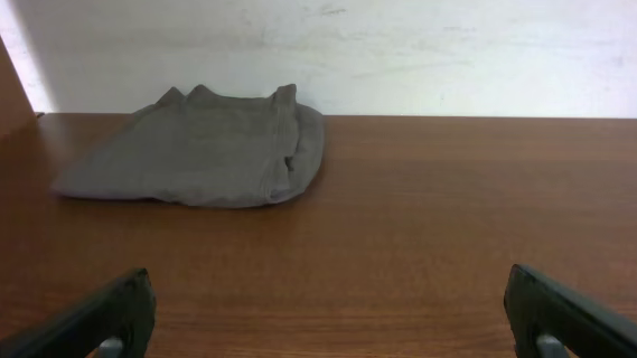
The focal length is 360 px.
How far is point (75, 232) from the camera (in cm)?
36.8
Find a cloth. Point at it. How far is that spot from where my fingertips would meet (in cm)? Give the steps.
Where the fingertips would meet: pixel (329, 285), depth ≈ 9.5 cm
Cloth: pixel (211, 150), depth ≈ 47.0 cm
Ahead = object depth − fingertip depth = 47.0 − 9.5 = 37.5 cm
Right of the fingertips ≈ -15.7 cm
Down from the fingertips ≈ -4.2 cm
Distance = √(ahead² + right² + down²) = √(37.5² + (-15.7)² + (-4.2)²) = 40.9 cm
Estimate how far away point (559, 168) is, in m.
0.48
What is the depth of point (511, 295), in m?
0.09
